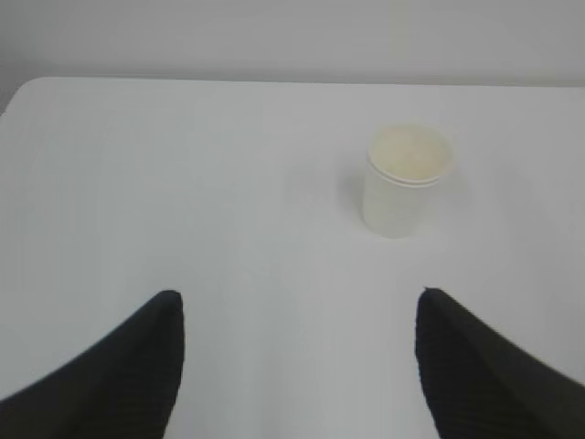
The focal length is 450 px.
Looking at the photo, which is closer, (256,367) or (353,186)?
(256,367)

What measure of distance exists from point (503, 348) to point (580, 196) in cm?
46.5

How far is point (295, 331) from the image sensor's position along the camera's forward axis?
35.9 cm

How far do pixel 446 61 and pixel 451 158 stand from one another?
10.83 inches

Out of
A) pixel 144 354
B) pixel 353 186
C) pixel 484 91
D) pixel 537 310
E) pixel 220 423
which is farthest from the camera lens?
pixel 484 91

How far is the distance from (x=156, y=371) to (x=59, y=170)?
0.43 meters

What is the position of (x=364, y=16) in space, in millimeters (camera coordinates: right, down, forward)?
(87, -228, 551)

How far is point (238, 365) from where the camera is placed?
0.34 metres

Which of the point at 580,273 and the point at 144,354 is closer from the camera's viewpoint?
the point at 144,354

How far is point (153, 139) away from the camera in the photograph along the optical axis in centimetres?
50.7

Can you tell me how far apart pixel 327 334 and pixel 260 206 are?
148mm

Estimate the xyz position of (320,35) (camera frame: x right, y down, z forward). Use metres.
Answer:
(0.035, -0.214, 0.570)

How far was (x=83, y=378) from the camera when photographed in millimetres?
76

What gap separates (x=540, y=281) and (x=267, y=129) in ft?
1.05

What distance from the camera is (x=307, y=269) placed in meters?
0.40

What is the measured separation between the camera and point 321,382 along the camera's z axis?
33.3cm

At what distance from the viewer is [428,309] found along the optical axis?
0.11 metres

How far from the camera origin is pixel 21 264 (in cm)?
39.2

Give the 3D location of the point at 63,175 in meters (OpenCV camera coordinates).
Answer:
(-0.235, -0.030, 0.465)

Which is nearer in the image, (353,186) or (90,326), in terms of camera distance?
(90,326)

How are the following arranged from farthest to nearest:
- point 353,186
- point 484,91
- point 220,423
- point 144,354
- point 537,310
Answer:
point 484,91, point 353,186, point 537,310, point 220,423, point 144,354

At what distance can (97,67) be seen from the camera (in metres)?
0.61

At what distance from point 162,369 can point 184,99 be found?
0.50 meters
